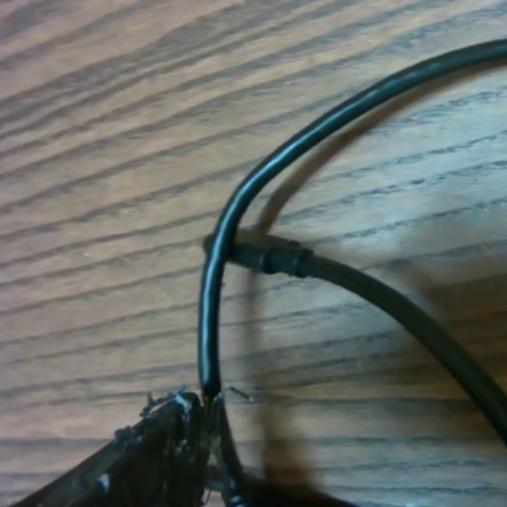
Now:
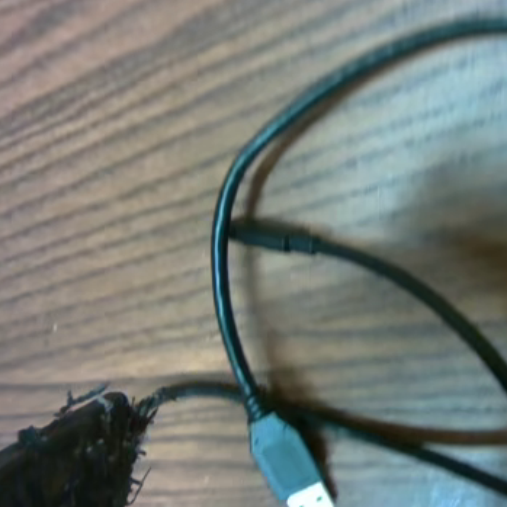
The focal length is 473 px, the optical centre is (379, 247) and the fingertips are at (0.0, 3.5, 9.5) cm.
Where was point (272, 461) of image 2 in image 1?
out of view
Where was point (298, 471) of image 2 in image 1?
out of view
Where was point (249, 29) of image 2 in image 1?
[245, 43]
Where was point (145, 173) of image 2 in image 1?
[109, 194]
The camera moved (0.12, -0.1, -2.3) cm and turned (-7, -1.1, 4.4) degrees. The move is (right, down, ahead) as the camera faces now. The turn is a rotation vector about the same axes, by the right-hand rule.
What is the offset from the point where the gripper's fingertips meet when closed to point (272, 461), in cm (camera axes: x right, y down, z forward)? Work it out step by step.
In image 1: out of view, so can't triangulate
Depth by eye ≈ 14.3 cm
Right of the camera = (x − centre x) × depth ÷ focal length = (272 − 379) × 14.3 ÷ 473 = -3.2 cm
Down from the camera = (y − centre y) × depth ÷ focal length = (461 − 247) × 14.3 ÷ 473 = 6.5 cm
From the fingertips = (right, down, depth) − fingertips = (-3.2, 6.5, 14.3) − (0.0, 3.5, 9.5) = (-3.2, 3.0, 4.8) cm
Between the fingers? no
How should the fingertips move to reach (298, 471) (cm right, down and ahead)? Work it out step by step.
In image 1: out of view, so can't triangulate
Depth by eye ≈ 14.4 cm
Right of the camera = (x − centre x) × depth ÷ focal length = (298 − 379) × 14.4 ÷ 473 = -2.5 cm
Down from the camera = (y − centre y) × depth ÷ focal length = (471 − 247) × 14.4 ÷ 473 = 6.8 cm
From the fingertips = (right, down, depth) − fingertips = (-2.5, 6.8, 14.4) − (0.0, 3.5, 9.5) = (-2.5, 3.3, 4.9) cm
Between the fingers? no
